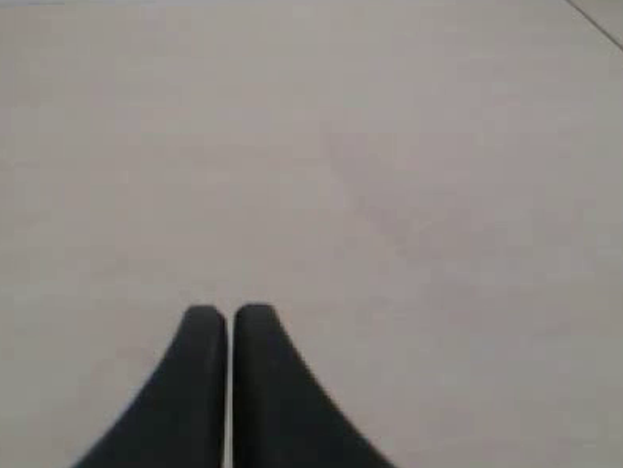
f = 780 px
Question: Depth estimate for the counter at (448, 201), please. (Unit: inches) Reply in plain English.
Answer: The z-distance from the camera to the counter at (448, 201) is 17.8 inches.

Question: Let me know the depth of point (606, 449). (Unit: inches) Reply in plain English.
Answer: Point (606, 449) is at a depth of 13.0 inches.

Question: Camera distance of point (375, 456)? (Unit: inches) Reply in plain English.
Answer: From the lens, point (375, 456) is about 3.2 inches away.

Question: the depth at point (60, 339)? (Unit: inches) Reply in plain English.
Answer: As far as I can tell, point (60, 339) is 13.9 inches from the camera.

Question: Distance of point (557, 90) from the lens? (Unit: inches) Reply in plain English.
Answer: The distance from the camera to point (557, 90) is 22.2 inches.

Question: Camera distance of point (353, 441)? (Unit: inches) Reply in plain English.
Answer: Point (353, 441) sits 3.3 inches from the camera.

Question: What distance is there between point (557, 90) and the counter at (448, 201)? (Unit: inches) Reply in plain English.
Answer: The direct distance between point (557, 90) and the counter at (448, 201) works out to 6.7 inches.

Question: Next, the distance between point (353, 441) and point (606, 449). (Unit: inches) Reply in plain English.
Answer: distance from point (353, 441) to point (606, 449) is roughly 11.0 inches

